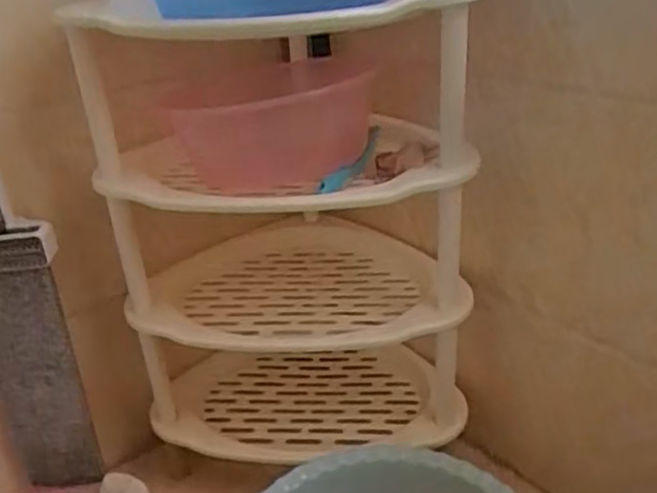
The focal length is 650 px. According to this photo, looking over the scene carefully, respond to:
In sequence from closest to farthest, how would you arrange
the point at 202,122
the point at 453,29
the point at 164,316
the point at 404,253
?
the point at 453,29, the point at 202,122, the point at 164,316, the point at 404,253

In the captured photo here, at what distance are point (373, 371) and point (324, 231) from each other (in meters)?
0.245

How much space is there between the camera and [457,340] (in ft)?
3.293

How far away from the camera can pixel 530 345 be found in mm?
942

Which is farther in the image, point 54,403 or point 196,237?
point 196,237

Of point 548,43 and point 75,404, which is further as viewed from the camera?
point 75,404

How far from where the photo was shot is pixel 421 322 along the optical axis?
2.755 ft

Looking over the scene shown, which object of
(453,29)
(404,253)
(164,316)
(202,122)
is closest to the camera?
(453,29)

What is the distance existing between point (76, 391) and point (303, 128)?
0.472 m

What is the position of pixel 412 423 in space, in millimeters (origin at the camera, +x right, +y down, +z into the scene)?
(125, 264, 981)

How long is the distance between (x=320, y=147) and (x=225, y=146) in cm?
13.1

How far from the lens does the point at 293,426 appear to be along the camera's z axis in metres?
1.011

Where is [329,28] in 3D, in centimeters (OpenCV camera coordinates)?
(0.1, -22.5, 66.9)

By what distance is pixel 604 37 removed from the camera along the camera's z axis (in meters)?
0.684

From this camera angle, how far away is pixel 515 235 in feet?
2.872

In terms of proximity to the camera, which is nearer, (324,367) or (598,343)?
(598,343)

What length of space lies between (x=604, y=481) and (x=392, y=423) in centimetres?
30.1

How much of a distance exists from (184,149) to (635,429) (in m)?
0.695

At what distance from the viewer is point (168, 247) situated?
3.436ft

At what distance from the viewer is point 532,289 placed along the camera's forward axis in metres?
0.885

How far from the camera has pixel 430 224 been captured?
3.420 ft

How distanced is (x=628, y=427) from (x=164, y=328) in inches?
24.24

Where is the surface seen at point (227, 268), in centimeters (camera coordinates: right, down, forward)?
(-16.0, 3.5, 103.7)
